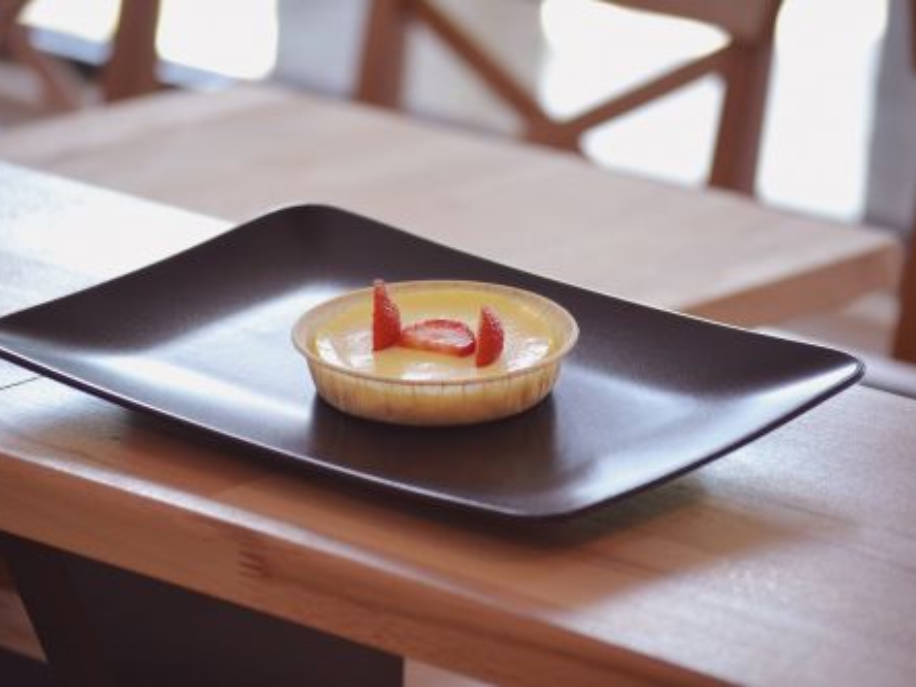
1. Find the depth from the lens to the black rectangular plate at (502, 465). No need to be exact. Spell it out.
one hundred four centimetres
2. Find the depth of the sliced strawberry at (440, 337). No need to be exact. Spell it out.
one hundred eight centimetres
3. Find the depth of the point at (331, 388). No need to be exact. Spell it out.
one hundred seven centimetres
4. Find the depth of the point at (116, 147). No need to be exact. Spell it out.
one hundred sixty centimetres
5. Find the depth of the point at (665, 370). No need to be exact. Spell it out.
one hundred eleven centimetres
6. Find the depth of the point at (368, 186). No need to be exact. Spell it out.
one hundred fifty-five centimetres
